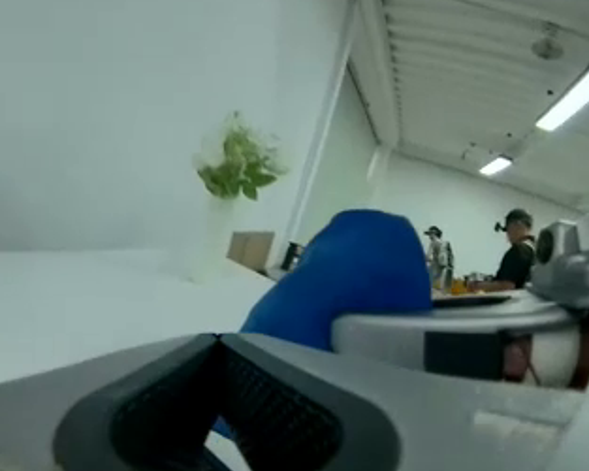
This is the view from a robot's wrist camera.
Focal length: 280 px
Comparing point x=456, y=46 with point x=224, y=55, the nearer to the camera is point x=224, y=55.
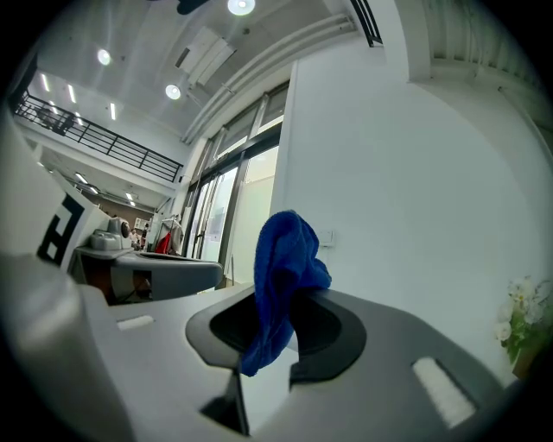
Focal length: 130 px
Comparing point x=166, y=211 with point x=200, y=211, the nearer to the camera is point x=200, y=211.
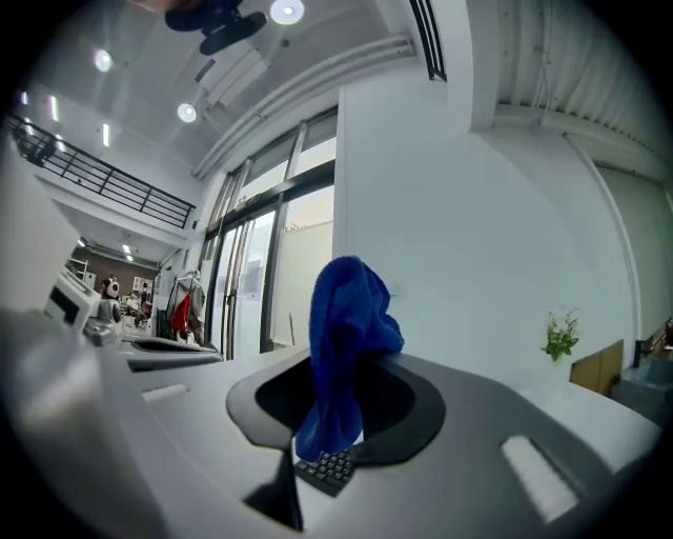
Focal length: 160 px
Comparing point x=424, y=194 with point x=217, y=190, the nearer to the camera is point x=424, y=194.
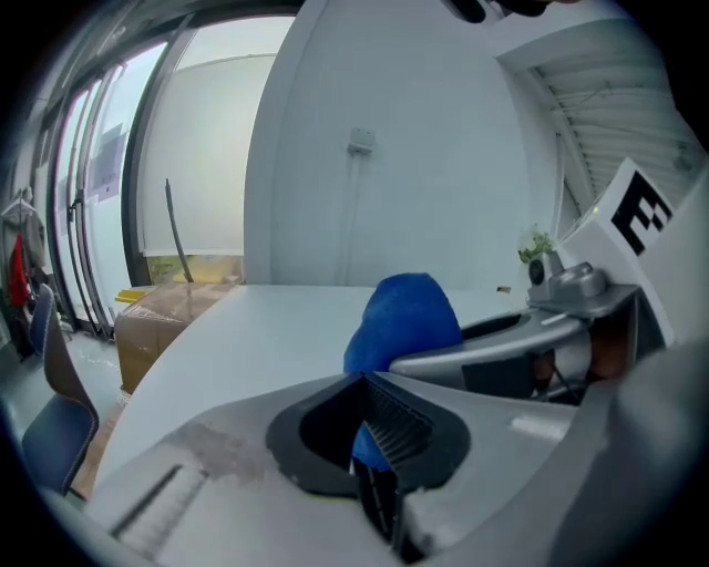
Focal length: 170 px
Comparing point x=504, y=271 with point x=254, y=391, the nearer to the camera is point x=254, y=391.
